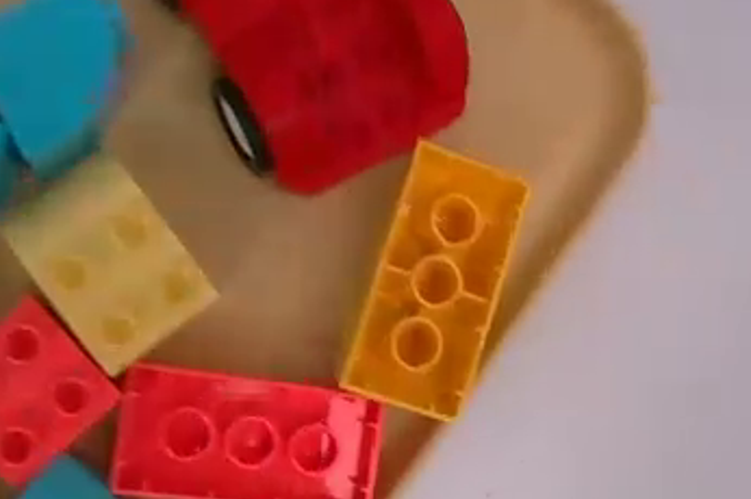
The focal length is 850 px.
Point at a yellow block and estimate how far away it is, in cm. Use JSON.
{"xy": [437, 283], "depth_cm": 21.4}
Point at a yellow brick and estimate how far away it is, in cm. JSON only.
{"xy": [90, 239], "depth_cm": 19.6}
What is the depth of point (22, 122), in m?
0.182
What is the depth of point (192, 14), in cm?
20.6
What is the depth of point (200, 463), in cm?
20.9
